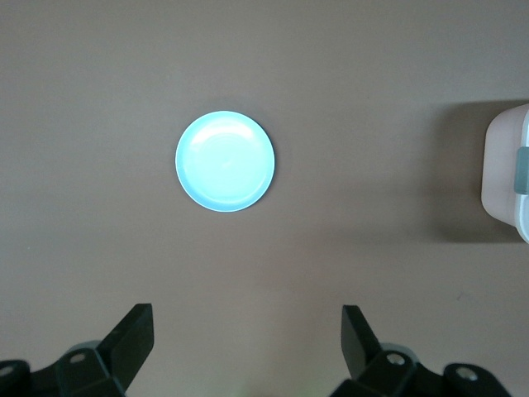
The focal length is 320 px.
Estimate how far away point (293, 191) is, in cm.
61.1
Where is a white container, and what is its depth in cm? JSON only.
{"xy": [506, 163], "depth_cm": 49.0}
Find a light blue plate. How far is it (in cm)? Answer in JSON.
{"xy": [225, 161], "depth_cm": 60.3}
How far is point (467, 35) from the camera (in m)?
0.548
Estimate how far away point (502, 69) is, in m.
0.553
